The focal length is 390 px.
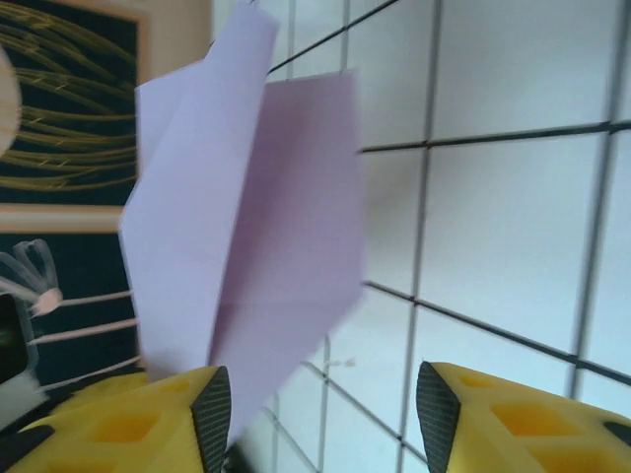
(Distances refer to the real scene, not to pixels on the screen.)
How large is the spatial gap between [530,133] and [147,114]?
177mm

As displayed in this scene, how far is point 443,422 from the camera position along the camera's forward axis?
75 mm

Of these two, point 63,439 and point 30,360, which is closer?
point 63,439

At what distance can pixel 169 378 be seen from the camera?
0.082 m

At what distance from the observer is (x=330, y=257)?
0.156m

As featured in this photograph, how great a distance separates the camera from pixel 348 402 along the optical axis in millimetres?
323

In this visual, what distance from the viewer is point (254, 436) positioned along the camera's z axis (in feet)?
1.687

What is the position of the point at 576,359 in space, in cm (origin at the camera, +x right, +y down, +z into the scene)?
(11.5, 5.2, 17.0)

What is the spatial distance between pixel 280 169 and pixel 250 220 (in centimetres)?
2.3

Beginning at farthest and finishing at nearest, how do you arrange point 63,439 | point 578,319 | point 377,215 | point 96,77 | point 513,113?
point 96,77 > point 377,215 > point 513,113 > point 578,319 > point 63,439

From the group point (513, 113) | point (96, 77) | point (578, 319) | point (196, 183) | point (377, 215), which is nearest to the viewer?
point (196, 183)

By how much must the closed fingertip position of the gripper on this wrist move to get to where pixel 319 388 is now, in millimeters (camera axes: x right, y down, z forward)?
(2, 104, 269)

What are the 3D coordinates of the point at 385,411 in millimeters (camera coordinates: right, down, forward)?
(52, 124, 282)

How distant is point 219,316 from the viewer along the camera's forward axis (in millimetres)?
162

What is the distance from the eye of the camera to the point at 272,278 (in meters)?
0.159

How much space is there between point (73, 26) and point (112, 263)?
0.377 metres

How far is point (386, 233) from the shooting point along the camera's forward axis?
276 mm

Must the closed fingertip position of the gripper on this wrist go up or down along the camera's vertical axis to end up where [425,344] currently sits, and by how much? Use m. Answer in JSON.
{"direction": "down", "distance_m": 0.032}

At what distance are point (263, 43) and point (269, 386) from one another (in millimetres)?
132

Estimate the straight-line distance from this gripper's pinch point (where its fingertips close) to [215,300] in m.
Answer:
0.076

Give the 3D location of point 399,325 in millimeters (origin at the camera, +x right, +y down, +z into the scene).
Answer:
(58, 58, 267)

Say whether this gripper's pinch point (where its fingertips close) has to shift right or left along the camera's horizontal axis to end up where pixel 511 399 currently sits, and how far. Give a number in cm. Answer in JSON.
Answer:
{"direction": "right", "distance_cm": 3.4}

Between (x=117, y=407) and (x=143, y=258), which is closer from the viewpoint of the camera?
(x=117, y=407)

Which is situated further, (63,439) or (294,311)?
(294,311)

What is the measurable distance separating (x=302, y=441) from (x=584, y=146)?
0.362 metres

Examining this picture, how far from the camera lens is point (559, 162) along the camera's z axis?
0.174m

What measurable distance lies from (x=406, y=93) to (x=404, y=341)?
0.166m
